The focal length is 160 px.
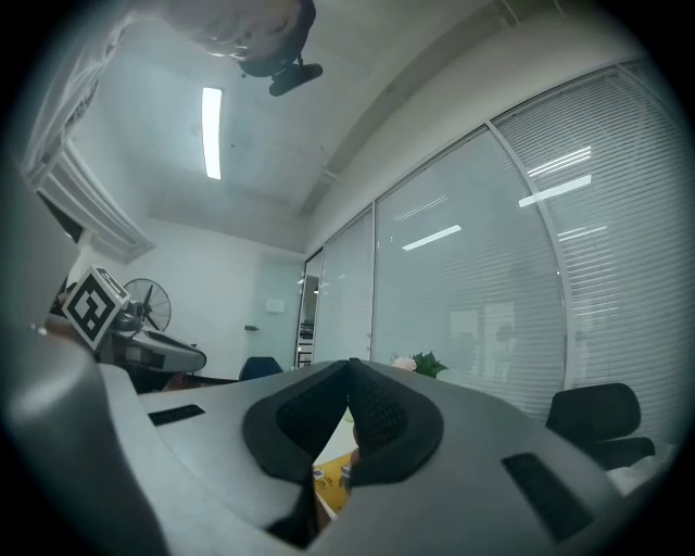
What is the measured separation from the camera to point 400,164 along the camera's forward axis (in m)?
1.238

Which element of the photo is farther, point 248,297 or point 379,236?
point 248,297

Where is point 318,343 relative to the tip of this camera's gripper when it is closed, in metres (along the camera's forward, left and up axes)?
(1.764, 0.352, -0.728)

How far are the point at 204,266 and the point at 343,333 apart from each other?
2550mm

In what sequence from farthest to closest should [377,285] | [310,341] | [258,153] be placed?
1. [310,341]
2. [258,153]
3. [377,285]

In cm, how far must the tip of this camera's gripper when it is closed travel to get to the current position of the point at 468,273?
81.2

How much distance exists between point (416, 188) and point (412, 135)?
26.07 inches

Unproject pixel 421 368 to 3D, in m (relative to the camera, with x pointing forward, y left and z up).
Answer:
(0.514, -0.260, -0.321)

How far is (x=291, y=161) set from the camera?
2052 millimetres

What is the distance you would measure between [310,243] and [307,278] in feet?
2.136

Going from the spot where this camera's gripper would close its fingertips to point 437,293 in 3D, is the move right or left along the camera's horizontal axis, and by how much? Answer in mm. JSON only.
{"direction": "right", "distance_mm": 472}

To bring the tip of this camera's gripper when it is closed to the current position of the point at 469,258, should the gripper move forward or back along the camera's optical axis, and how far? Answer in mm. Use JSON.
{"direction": "forward", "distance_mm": 575}

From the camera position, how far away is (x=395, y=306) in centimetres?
102.8

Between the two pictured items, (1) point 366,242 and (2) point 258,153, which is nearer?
(1) point 366,242

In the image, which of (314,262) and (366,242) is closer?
(366,242)

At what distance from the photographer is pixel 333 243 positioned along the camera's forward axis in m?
2.104

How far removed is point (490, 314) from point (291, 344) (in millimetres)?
2882

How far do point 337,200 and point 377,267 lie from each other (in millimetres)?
1532

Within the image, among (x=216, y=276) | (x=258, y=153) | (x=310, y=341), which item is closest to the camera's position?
(x=258, y=153)

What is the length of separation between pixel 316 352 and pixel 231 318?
159.0 centimetres

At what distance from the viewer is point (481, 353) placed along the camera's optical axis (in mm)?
547

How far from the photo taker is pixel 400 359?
0.551m

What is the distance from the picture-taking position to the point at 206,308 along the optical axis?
212.7cm

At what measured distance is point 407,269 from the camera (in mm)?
1006

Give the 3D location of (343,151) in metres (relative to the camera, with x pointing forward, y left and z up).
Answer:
(2.036, 0.074, 1.847)

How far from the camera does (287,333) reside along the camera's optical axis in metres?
2.710

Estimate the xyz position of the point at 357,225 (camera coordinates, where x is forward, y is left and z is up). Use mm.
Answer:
(1678, -95, 561)
